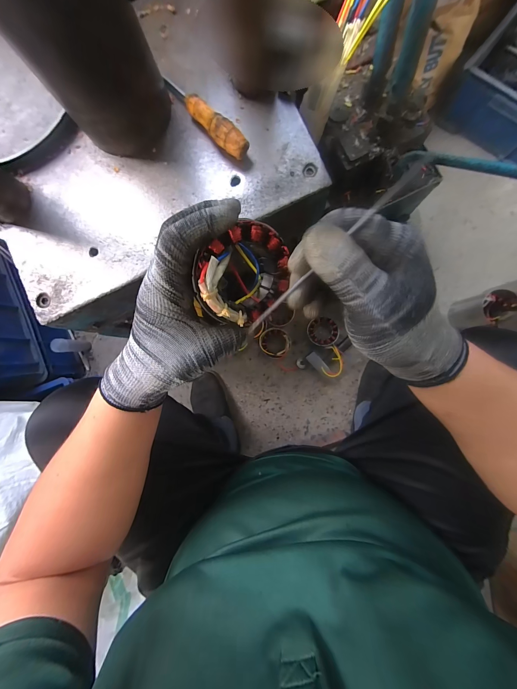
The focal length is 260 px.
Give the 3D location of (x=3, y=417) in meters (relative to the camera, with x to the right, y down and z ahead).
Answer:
(-0.509, 0.146, 0.516)

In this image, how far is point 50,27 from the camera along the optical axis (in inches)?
8.91

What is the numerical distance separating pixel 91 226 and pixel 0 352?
443 mm

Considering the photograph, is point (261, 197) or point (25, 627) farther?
point (261, 197)

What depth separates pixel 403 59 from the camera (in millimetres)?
332

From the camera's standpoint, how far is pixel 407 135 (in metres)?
0.432

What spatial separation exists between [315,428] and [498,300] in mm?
575

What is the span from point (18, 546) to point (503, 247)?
118.8cm

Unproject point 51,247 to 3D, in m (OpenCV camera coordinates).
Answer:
(-0.297, -0.139, 0.371)

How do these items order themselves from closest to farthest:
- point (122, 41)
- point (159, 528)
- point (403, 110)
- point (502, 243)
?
point (122, 41) < point (159, 528) < point (403, 110) < point (502, 243)

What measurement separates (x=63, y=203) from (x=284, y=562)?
528 mm

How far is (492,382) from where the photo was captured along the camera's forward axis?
198 millimetres

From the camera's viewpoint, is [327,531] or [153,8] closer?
[327,531]

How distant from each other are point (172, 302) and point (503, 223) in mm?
1025

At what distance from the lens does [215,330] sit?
219mm

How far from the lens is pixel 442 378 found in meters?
0.191

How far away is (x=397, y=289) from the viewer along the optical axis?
6.03 inches

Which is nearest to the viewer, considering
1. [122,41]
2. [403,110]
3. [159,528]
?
[122,41]

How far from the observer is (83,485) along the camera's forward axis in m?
0.243

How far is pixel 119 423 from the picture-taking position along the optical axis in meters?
0.245

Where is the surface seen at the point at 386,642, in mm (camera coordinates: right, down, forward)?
(86, 200, 173)

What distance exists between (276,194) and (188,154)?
138 mm

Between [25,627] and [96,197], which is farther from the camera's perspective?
[96,197]
